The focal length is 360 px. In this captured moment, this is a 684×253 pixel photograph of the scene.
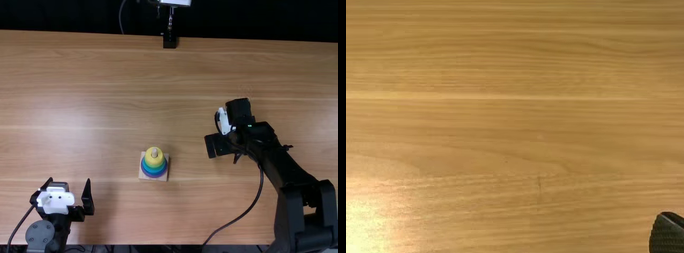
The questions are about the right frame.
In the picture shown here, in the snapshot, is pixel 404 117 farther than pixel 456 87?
No

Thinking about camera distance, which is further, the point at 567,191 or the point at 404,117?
the point at 404,117

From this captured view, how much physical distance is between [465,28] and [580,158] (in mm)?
193

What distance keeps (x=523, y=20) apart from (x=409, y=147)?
217 mm

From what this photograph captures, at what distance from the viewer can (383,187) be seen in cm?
23.4

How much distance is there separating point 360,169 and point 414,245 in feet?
0.229

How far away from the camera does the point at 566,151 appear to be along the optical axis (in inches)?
11.03

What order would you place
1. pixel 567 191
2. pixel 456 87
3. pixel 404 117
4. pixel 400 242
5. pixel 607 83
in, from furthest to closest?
pixel 607 83, pixel 456 87, pixel 404 117, pixel 567 191, pixel 400 242

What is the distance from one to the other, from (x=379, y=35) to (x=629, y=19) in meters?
0.288

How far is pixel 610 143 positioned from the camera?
292 millimetres

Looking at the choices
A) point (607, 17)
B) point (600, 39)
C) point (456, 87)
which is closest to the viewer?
point (456, 87)

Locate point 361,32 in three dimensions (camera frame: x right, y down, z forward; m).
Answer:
(-0.157, -0.097, 0.352)

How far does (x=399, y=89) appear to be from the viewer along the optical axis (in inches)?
11.88

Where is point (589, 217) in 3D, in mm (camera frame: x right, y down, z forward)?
(48, 59, 243)

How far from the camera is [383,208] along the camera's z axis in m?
0.224

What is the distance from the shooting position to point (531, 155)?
27.2 cm

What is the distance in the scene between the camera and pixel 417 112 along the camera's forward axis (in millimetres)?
286

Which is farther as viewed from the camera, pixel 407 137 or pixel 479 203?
pixel 407 137

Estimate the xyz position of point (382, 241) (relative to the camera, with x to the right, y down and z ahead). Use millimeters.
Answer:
(-79, 69, 209)

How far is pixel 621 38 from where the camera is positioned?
404 mm

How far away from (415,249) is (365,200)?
0.158 feet

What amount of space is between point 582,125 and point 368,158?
0.554 feet

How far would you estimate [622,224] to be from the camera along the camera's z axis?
0.799ft
